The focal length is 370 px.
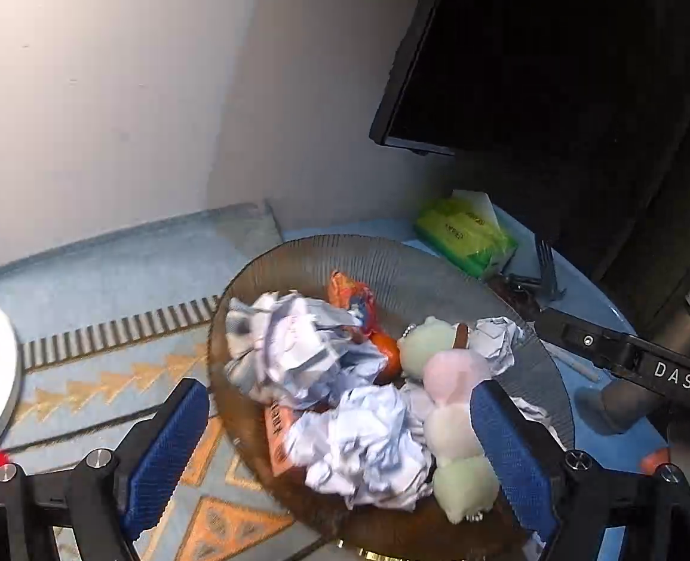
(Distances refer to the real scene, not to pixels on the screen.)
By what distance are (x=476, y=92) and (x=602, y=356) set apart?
26.0cm

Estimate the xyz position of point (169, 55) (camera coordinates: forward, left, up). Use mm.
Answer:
(220, 133, 173)

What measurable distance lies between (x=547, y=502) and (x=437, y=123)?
30.4 cm

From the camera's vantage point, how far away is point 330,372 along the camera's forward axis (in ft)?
0.638

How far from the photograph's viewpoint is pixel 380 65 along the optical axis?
0.344 metres

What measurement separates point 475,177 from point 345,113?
0.348 m

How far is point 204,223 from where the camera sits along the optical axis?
34.4cm

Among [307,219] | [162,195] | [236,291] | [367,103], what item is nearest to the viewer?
[236,291]

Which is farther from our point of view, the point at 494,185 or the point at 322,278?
the point at 494,185

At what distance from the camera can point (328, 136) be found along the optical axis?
1.231ft

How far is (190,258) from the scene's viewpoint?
33.0cm

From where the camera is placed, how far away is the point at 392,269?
1.130 ft

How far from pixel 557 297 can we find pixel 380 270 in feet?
1.054

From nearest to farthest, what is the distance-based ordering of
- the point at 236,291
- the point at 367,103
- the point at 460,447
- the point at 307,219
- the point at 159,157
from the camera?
the point at 460,447, the point at 236,291, the point at 159,157, the point at 367,103, the point at 307,219

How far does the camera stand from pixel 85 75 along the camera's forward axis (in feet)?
0.610

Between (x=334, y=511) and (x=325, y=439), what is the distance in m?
0.051

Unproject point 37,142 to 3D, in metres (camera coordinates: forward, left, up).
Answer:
(0.190, 0.231, 0.106)

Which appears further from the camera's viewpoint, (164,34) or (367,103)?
(367,103)

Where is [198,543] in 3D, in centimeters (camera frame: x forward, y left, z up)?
(15.8, 8.3, -15.1)

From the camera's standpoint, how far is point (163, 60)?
219 mm

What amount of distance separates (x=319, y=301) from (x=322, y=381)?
0.046 meters

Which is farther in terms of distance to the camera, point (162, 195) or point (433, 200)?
point (433, 200)

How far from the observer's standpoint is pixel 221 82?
0.264 m
